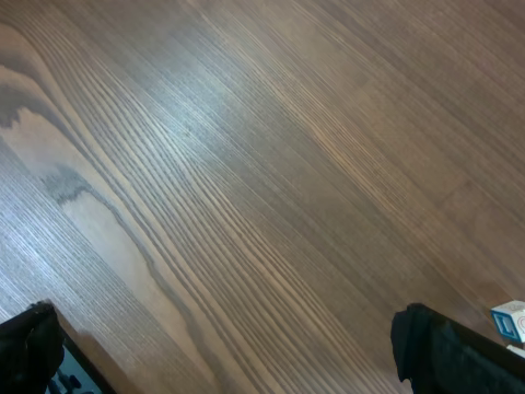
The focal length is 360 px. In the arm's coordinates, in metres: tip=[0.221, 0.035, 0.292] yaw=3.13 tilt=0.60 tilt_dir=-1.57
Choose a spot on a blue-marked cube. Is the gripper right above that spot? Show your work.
Blue-marked cube: pixel (520, 321)
Spot straight below the gripper: (233, 266)
Error right in the picture ≈ 0.293 m
Error up in the picture ≈ -0.051 m
Picture right, in the arm's axes = (cos(yaw), sin(yaw)) = (cos(3.13), sin(3.13)) = (-1.000, 0.012)
Picture up, in the arm's axes = (-sin(yaw), cos(yaw)) = (-0.012, -1.000)
Move = error right × picture right + error up × picture up = 0.293 × (-1.000, 0.012) + (-0.051) × (-0.012, -1.000) = (-0.292, 0.055) m
Goal = tip + move = (0.221, 0.035) + (-0.292, 0.055) = (-0.071, 0.090) m
Distance to move = √((-0.292)² + 0.055²) = 0.297 m
Lined up (within 0.02 m)? 0.297 ≥ 0.02, so no
